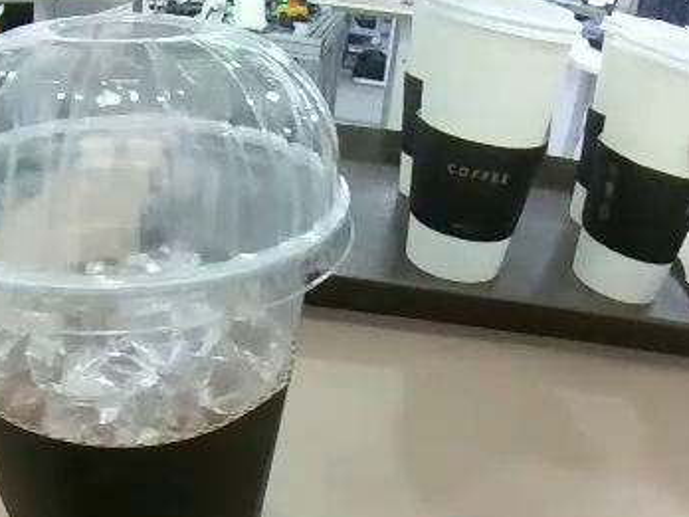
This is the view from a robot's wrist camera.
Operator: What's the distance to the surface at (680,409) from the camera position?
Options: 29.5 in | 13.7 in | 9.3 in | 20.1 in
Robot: 13.7 in
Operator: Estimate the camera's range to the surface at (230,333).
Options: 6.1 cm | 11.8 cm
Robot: 11.8 cm
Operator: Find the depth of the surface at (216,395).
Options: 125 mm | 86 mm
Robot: 125 mm
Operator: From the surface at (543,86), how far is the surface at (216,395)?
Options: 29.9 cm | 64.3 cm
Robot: 29.9 cm
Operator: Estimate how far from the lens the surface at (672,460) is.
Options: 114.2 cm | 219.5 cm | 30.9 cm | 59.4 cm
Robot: 30.9 cm
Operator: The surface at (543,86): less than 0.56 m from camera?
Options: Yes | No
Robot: Yes
